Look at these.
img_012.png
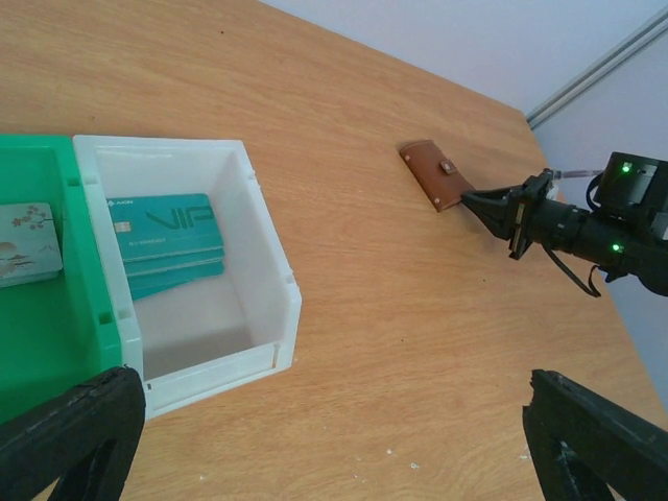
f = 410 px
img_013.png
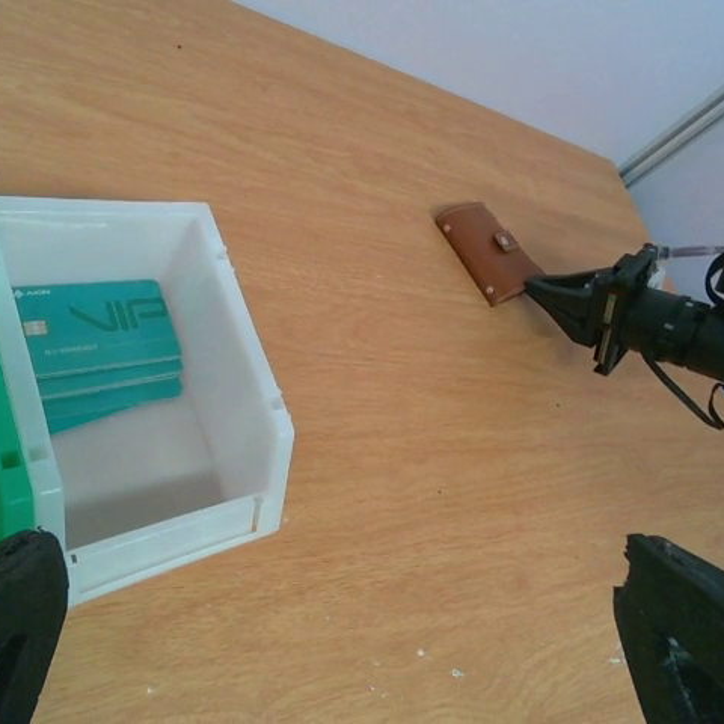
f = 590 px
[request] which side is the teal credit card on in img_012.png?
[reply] left
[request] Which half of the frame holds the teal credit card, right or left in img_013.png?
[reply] left
